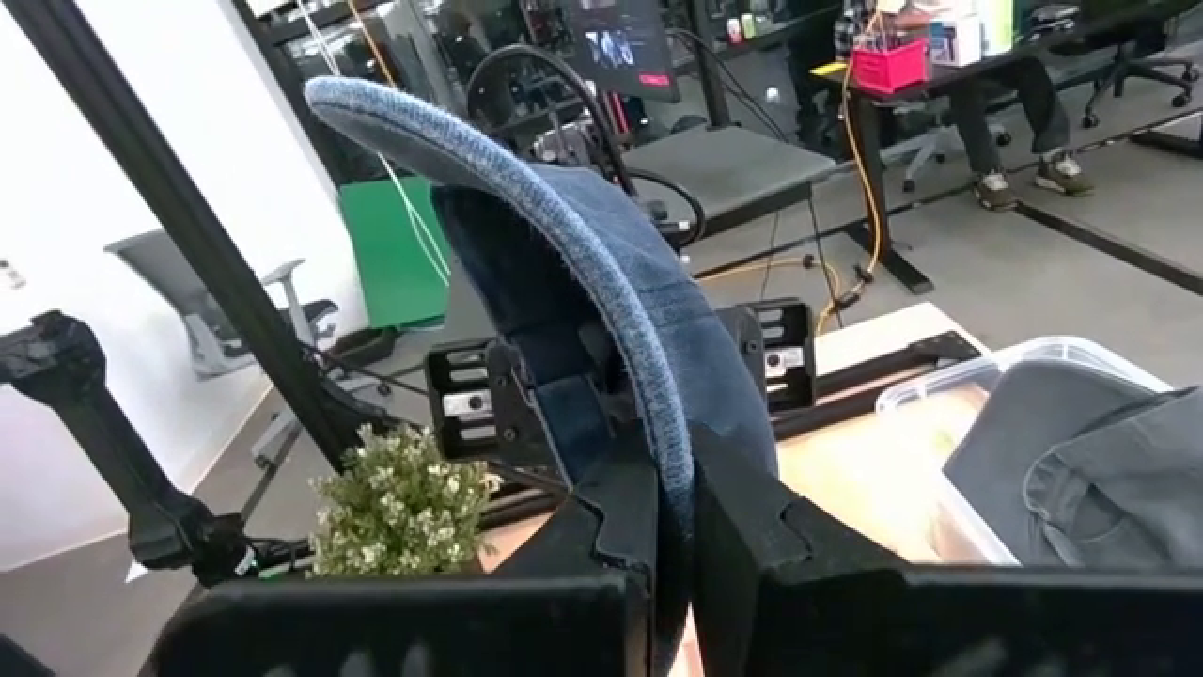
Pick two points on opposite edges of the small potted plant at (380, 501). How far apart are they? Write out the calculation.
Actual size: about 16.4 cm
Edge pixels: (322, 501), (489, 501)
Apparent size = 489 - 322 = 167 px
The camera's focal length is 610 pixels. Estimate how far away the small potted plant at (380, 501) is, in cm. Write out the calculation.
Depth = focal length * actual size / apparent size = 610 * 16.4 / 167 = 59.9 cm
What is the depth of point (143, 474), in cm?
68.3
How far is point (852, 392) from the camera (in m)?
0.76
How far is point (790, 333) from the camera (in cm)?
30.2
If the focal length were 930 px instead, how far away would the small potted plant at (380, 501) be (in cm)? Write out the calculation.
Depth = focal length * actual size / apparent size = 930 * 16.4 / 167 = 91.3 cm
